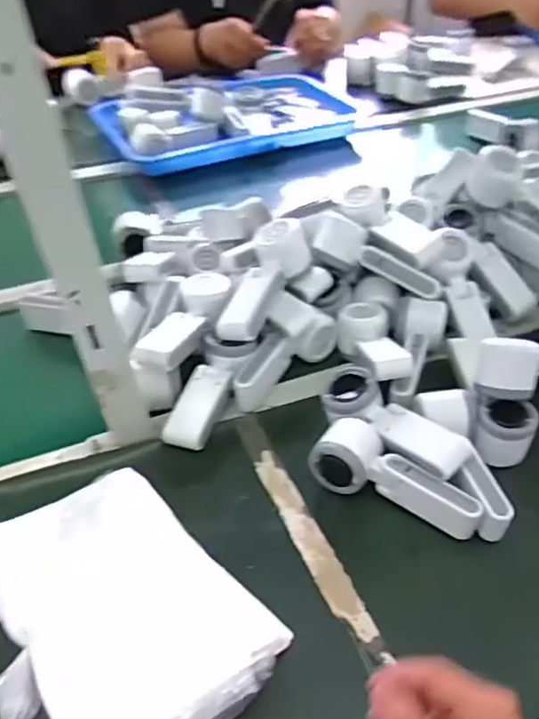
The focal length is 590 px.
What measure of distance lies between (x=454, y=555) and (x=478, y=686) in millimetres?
222

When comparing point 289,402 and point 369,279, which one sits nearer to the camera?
point 289,402

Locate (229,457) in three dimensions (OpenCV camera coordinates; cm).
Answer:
(-4.0, 10.5, 61.2)

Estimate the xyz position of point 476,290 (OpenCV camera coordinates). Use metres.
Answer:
(0.253, -0.076, 0.742)

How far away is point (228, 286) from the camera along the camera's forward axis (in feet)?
2.465

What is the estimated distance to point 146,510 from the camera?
50.8cm

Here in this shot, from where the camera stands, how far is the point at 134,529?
0.495 meters

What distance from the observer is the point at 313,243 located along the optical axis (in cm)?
77.6

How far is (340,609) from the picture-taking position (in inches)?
18.56

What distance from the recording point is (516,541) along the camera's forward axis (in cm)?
54.2

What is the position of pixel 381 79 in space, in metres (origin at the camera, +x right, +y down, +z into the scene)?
(0.249, -0.568, 1.443)

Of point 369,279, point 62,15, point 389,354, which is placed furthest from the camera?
point 62,15

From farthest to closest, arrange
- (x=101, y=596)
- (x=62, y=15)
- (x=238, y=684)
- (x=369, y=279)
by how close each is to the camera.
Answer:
(x=62, y=15) > (x=369, y=279) > (x=101, y=596) > (x=238, y=684)

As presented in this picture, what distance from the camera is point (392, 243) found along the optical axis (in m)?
0.742

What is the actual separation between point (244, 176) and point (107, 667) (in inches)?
39.18

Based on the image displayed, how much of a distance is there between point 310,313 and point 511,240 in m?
0.296

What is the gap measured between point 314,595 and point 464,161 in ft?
1.940

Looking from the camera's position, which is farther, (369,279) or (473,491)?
(369,279)

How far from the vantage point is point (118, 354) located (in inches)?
22.21

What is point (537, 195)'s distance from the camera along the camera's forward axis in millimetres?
796

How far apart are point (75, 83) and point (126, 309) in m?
0.843

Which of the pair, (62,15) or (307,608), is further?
(62,15)

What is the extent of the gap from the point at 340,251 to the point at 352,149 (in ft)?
2.033
